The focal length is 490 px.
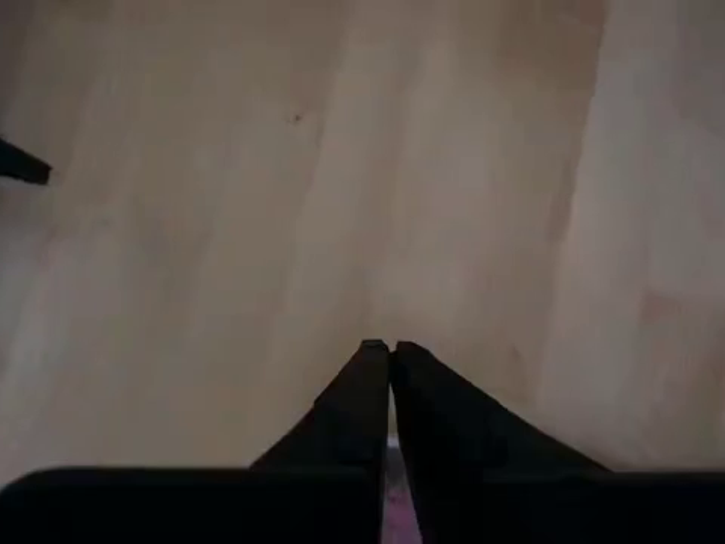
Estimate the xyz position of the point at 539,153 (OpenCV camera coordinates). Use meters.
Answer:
(0.089, -0.060, 0.250)

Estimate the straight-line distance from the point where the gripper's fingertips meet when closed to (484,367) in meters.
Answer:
0.139

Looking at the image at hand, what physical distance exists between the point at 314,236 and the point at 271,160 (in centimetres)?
4.6

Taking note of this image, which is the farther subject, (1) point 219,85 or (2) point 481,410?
(1) point 219,85

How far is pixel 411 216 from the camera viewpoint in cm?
24.6

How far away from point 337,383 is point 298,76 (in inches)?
8.47

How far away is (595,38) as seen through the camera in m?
0.257

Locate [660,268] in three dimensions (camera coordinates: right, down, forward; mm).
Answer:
(144, -2, 242)

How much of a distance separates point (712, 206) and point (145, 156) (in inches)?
11.29

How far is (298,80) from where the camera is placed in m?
0.256

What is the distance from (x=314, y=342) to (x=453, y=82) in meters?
0.151

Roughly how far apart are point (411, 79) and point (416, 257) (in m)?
0.094

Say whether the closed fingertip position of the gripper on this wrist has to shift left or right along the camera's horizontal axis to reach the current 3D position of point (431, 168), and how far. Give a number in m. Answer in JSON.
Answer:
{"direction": "right", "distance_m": 0.029}

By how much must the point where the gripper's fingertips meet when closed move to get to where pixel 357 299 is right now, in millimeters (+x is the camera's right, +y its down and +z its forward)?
(-8, -6, 131)

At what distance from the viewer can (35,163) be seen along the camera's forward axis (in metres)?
0.238

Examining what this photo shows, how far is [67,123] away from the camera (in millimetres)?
255

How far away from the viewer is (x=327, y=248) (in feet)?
0.801

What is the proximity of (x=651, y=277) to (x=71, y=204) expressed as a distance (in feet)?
0.968

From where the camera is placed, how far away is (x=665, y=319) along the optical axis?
0.782 feet

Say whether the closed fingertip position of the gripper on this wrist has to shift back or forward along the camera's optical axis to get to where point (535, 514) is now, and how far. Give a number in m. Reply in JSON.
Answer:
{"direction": "back", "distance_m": 0.065}

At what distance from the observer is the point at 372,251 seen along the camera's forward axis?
24.4cm

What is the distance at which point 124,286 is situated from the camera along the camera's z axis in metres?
0.243

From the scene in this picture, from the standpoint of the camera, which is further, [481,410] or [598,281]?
[598,281]

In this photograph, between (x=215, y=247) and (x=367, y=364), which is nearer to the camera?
(x=367, y=364)

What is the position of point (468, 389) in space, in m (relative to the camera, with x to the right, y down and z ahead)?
(0.017, 0.019, 0.078)
